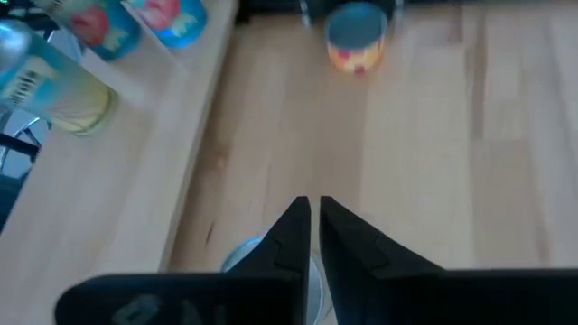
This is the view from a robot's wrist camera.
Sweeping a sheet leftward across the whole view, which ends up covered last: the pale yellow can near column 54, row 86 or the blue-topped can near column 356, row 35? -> The pale yellow can.
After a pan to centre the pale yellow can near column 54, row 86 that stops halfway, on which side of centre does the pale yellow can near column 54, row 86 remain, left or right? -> Left.
